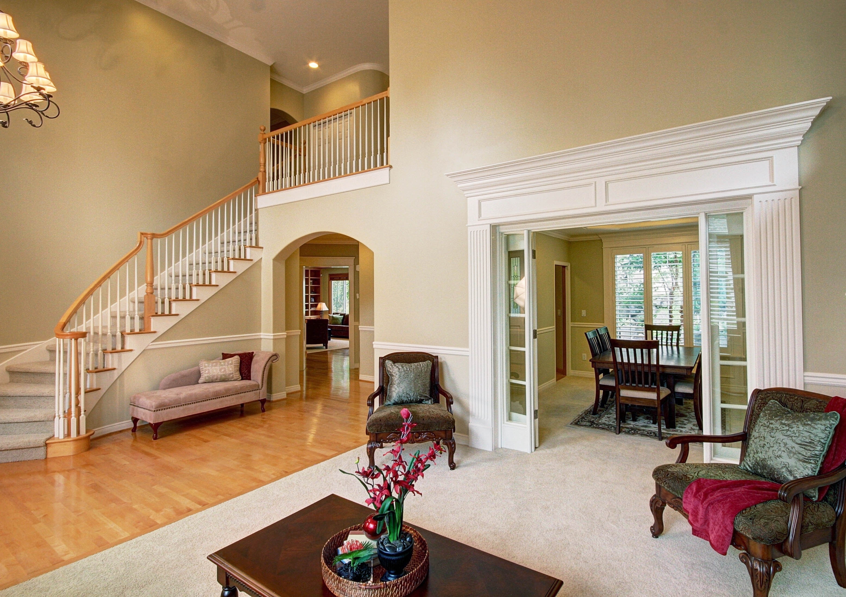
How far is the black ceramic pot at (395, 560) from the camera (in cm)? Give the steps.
Edge pixels: (386, 535), (386, 581)
Real size ≈ 17.9 cm
Size in pixels = 581 - 535 = 46 px
Focal length ≈ 430 px
Distance = focal length · real size / size in pixels = 430 · 17.9 / 46 = 167.3 cm
